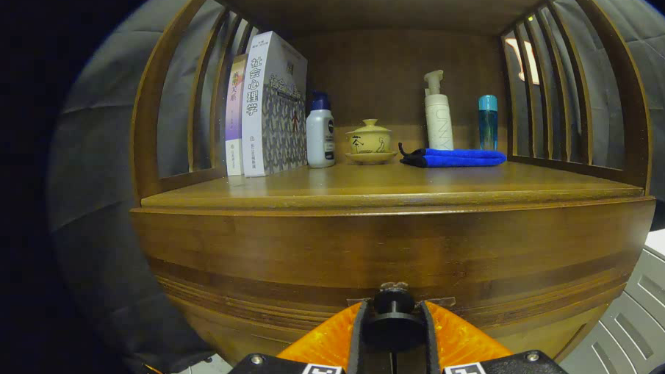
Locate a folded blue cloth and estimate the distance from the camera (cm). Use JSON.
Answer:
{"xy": [456, 158], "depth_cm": 28.6}

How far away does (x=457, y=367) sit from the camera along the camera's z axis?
0.051 m

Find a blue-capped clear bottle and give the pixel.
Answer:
[488,122]

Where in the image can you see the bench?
(387, 189)

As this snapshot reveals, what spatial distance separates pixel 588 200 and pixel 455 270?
132mm

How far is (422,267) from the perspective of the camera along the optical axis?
0.455ft

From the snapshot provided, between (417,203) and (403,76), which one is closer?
(417,203)

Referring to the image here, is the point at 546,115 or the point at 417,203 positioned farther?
the point at 546,115

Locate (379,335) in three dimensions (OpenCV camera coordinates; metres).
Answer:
(0.021, 0.094, 0.107)

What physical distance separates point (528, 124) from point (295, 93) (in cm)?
42.2

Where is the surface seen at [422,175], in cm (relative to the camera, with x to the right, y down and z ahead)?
(8.8, -1.4, 22.8)

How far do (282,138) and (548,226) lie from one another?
345mm

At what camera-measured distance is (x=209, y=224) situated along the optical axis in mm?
171

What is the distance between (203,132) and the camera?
11.99 inches

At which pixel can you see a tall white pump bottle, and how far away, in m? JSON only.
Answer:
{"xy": [438, 114], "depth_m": 0.356}

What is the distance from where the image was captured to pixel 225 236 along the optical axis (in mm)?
169

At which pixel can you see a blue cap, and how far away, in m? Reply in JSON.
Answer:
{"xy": [320, 102], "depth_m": 0.355}

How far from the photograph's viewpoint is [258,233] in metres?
0.162

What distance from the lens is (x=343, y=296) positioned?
151 mm

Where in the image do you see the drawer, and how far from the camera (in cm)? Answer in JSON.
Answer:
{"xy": [387, 261], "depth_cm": 14.4}

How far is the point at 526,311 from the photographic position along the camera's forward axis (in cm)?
11.7

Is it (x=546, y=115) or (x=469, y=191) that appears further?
(x=546, y=115)

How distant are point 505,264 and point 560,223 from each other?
0.057m
